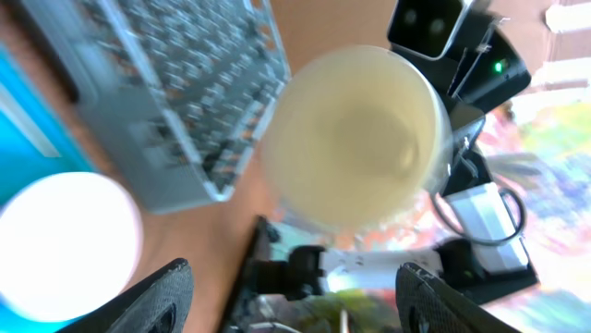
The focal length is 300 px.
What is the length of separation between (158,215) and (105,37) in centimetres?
22.8

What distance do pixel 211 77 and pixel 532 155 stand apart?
1.062 meters

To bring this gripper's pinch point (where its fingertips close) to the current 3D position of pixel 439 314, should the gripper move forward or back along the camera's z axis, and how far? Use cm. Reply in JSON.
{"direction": "back", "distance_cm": 2.5}

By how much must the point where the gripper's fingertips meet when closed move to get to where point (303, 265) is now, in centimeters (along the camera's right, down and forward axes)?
(1.3, 13.6, 42.1)

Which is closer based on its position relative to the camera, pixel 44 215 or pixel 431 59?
pixel 431 59

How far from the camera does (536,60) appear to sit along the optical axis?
849 millimetres

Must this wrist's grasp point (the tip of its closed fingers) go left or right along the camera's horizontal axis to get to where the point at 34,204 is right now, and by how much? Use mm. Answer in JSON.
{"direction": "left", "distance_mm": 203}

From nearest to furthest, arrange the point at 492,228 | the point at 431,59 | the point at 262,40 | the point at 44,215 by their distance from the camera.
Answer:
the point at 431,59
the point at 44,215
the point at 492,228
the point at 262,40

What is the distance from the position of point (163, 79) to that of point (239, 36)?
275mm

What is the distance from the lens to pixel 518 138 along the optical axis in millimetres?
996

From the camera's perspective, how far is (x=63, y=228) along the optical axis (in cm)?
26.3

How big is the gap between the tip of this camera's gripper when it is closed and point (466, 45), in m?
0.185

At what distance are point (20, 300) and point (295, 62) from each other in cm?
80.9

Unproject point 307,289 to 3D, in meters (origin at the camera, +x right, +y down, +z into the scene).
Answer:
(0.020, 0.205, 0.502)

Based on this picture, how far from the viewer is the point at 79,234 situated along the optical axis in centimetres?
27.8

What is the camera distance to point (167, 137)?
32.8 cm

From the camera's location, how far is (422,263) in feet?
1.578

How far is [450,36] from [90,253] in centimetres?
35.3

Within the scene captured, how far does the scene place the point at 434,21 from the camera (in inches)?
7.36

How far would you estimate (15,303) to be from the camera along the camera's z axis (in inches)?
8.15

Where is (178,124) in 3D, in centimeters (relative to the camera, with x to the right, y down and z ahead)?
(-12.6, -4.6, 32.1)

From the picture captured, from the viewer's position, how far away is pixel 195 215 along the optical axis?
1.574 ft

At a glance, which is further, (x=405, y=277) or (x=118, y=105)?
(x=118, y=105)

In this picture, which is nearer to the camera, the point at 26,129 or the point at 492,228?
the point at 26,129

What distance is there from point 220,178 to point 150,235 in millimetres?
116

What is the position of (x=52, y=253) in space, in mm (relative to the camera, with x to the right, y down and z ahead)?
(-207, 73, 251)

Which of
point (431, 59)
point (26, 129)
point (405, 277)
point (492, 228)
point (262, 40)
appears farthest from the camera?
point (262, 40)
